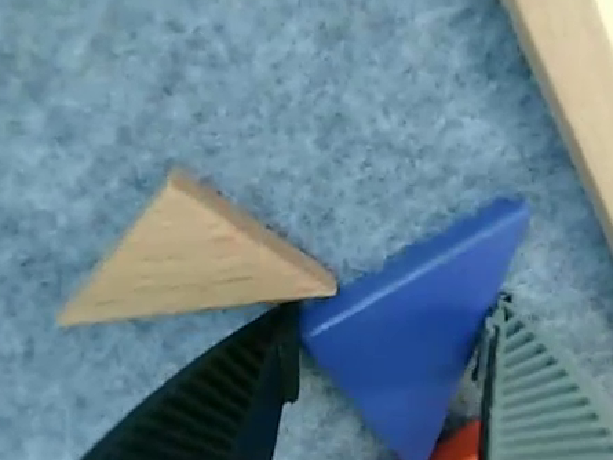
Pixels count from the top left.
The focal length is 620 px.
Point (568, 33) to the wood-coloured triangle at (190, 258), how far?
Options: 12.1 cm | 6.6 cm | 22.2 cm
6.6 cm
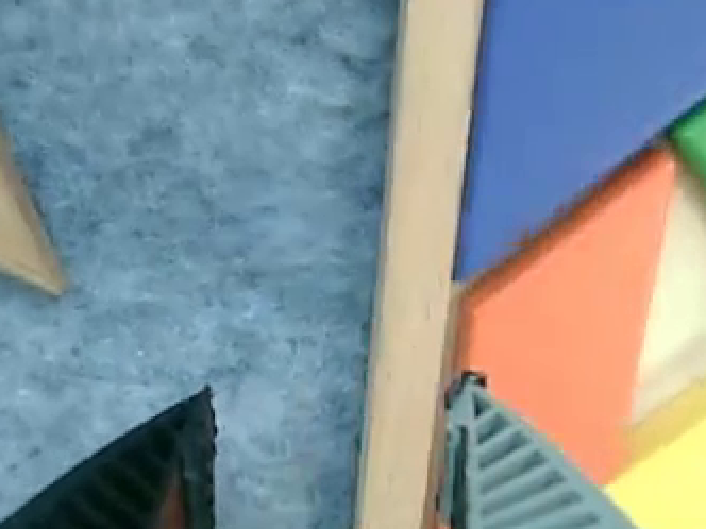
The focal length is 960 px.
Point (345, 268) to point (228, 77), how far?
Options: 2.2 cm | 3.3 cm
3.3 cm
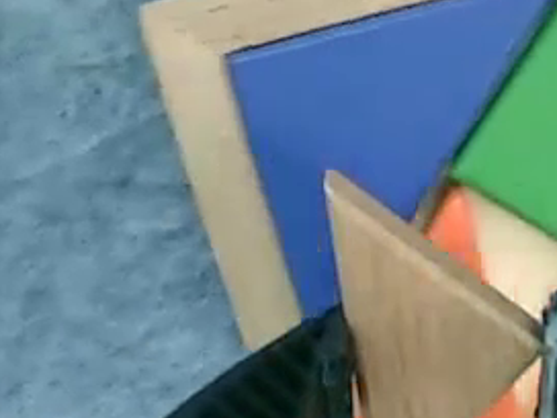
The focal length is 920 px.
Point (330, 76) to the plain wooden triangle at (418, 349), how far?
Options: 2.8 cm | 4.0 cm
4.0 cm
